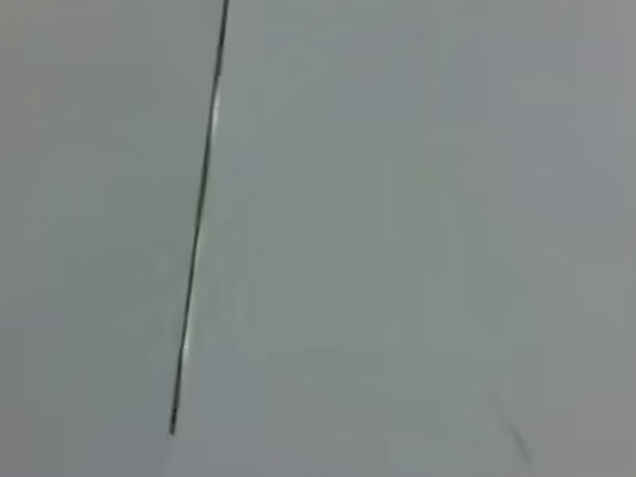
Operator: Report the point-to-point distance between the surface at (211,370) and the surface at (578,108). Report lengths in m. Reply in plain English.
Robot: My estimate is 0.307 metres.
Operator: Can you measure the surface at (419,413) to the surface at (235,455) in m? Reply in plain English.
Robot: Approximately 0.122 metres.
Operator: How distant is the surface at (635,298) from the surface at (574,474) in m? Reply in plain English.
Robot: It comes to 0.126 metres.
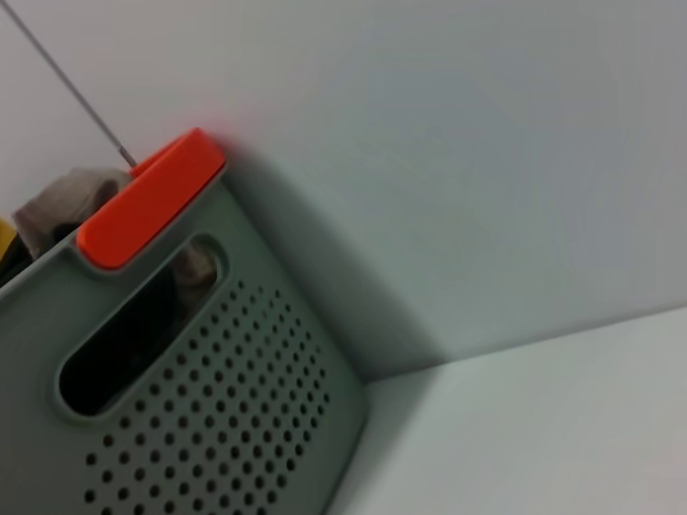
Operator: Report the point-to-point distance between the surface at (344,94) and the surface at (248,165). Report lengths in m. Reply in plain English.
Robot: My estimate is 0.085 metres.
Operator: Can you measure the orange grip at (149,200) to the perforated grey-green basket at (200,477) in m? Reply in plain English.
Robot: Approximately 0.128 metres.
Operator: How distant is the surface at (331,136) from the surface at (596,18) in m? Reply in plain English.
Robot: It comes to 0.141 metres.
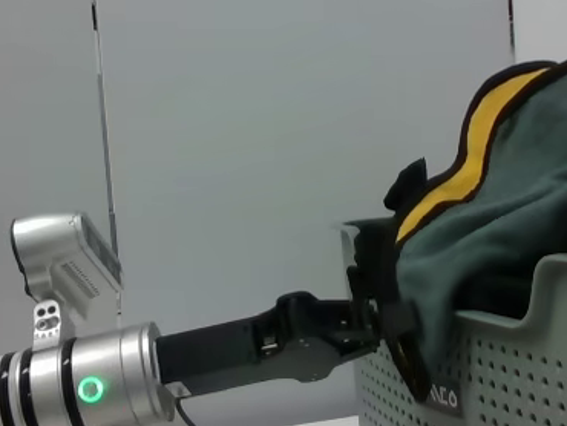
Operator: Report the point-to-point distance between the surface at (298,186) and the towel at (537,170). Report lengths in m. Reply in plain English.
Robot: My estimate is 0.355 metres.
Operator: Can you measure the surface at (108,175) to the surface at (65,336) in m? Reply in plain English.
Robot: Approximately 0.311 metres.
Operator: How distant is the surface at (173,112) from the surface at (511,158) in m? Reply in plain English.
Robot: It comes to 0.356 metres.
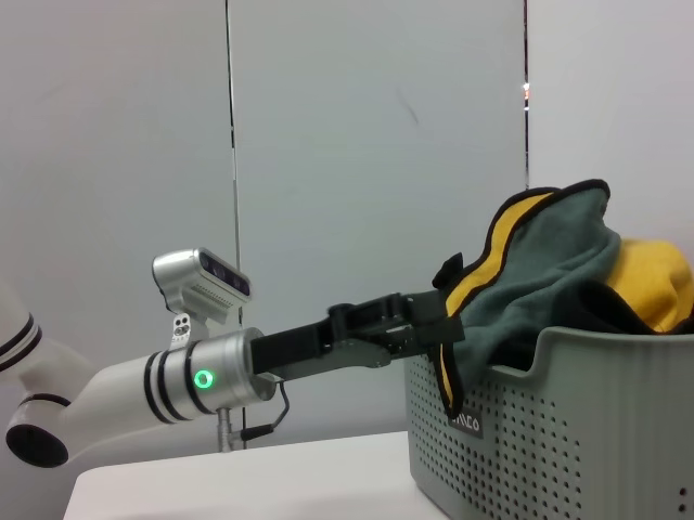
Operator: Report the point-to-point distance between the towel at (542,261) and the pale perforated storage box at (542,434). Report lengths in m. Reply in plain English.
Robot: My estimate is 0.133 metres.
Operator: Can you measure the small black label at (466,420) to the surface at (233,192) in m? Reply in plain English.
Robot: Approximately 0.395 metres.
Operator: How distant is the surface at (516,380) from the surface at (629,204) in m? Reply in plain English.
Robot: It comes to 0.342 metres.
